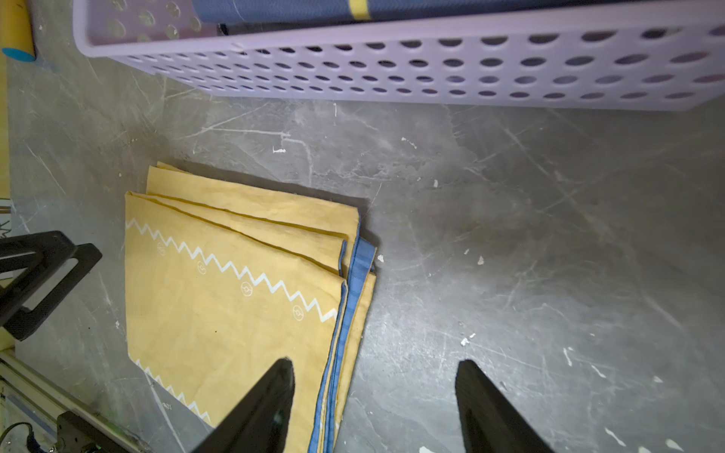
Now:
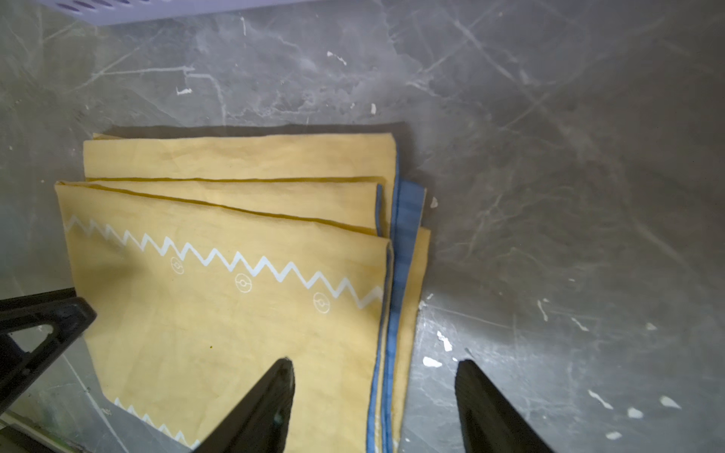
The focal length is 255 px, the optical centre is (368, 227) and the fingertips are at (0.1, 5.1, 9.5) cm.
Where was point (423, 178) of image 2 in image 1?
[473, 241]
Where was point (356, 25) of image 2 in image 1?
[427, 121]
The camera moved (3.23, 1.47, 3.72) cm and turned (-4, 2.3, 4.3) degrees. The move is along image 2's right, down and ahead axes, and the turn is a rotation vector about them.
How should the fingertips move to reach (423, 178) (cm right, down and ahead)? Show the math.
In image 1: (473, 241)
Lens distortion: small
Without the rotation = (473, 241) rotated by (4, -2.3, -4.3) degrees = (461, 216)
Parallax in x = 461 - 423 = 38 px
Pixels from centre = 461 - 368 = 93 px
Depth = (focal length * move right - pixels from centre * move ahead) / parallax = (255 * 3.23 - 93 * 3.72) / 38 = (823.65 - 345.96) / 38 = 477.69 / 38 = 12.6 cm
Right of the camera = (x - centre x) * depth / focal length = (423 - 368) * 12.6 / 255 = 2.7 cm
Down from the camera = (y - centre y) * depth / focal length = (178 - 227) * 12.6 / 255 = -2.4 cm
From the fingertips = (right, down, depth) - fingertips = (2.7, -2.4, 12.6) - (0.1, 5.1, 9.5) = (2.6, -7.5, 3.1) cm
Is that point where the fingertips would close? no
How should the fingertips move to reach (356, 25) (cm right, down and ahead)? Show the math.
In image 1: (427, 121)
Lens distortion: small
Without the rotation = (427, 121) rotated by (4, -2.3, -4.3) degrees = (409, 97)
Parallax in y = 97 - 25 = 72 px
Pixels from centre = 97 - 227 = -130 px
Depth = (focal length * move down - pixels from centre * move ahead) / parallax = (255 * 1.47 - (-130) * 3.72) / 72 = (374.85 - (-483.6)) / 72 = 858.45 / 72 = 11.9 cm
Right of the camera ≈ -0.6 cm
Down from the camera ≈ -8.8 cm
From the fingertips = (right, down, depth) - fingertips = (-0.6, -8.8, 11.9) - (0.1, 5.1, 9.5) = (-0.7, -13.9, 2.4) cm
Is that point where the fingertips would close? no
